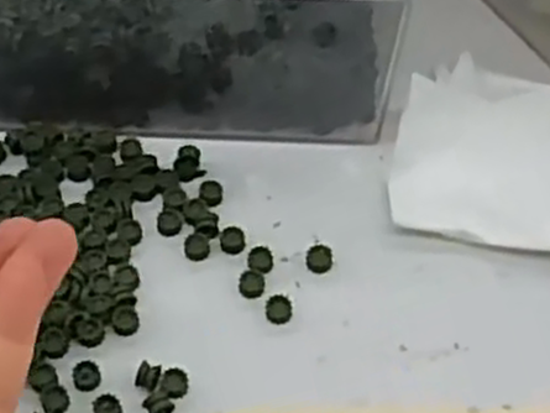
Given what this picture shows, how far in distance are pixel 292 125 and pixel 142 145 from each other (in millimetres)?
56

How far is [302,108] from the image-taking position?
35.5 centimetres

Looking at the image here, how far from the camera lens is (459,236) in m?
0.324

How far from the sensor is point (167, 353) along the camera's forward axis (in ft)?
0.970

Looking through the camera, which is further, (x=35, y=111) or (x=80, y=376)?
(x=35, y=111)

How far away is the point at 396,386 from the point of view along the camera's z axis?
29.5cm

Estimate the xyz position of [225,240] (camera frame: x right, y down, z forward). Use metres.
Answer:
(-0.017, 0.012, 0.319)

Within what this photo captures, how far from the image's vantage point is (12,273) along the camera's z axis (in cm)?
22.8

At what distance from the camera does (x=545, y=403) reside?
0.963 feet

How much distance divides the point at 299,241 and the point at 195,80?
3.24 inches

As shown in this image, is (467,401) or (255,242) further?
(255,242)

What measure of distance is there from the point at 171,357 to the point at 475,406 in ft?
0.308

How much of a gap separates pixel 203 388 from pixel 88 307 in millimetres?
46

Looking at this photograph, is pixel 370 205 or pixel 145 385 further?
pixel 370 205

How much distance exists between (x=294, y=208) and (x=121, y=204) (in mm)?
61

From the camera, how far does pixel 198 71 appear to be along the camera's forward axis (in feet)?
1.202

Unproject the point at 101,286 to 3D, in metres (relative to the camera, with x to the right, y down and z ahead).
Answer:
(-0.057, 0.026, 0.305)

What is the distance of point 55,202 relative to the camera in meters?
0.327

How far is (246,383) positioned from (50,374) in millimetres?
61

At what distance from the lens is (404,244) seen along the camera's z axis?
0.324 meters

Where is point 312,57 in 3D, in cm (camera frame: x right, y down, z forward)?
(1.4, -5.8, 36.9)
